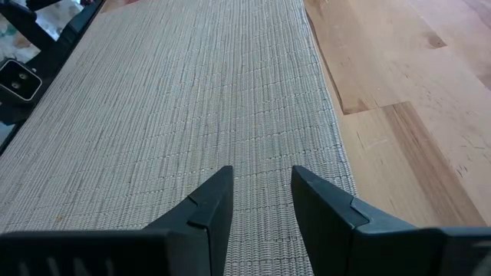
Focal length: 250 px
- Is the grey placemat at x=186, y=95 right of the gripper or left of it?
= left
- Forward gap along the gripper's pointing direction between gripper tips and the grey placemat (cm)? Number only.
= 15.1
